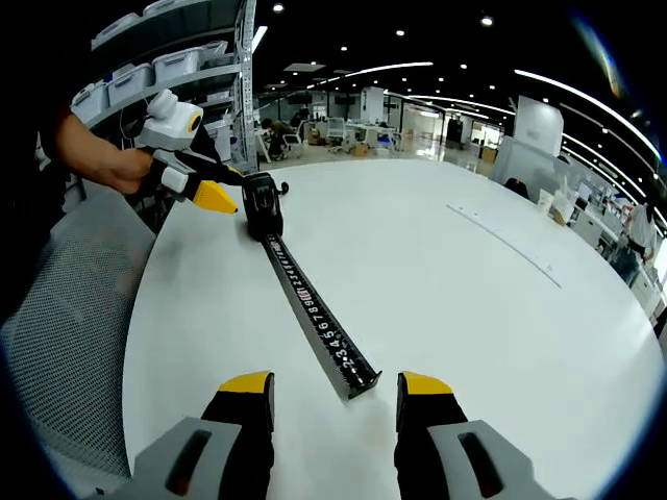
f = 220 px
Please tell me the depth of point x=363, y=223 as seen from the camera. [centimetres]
About 33cm from the camera.

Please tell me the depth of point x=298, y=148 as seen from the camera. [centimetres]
About 422cm from the camera.

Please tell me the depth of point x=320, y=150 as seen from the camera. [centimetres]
About 447cm from the camera.

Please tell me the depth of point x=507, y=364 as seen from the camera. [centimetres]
About 15cm from the camera.

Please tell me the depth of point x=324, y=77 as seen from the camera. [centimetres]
About 426cm from the camera.

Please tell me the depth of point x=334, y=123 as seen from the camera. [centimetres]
About 443cm from the camera.

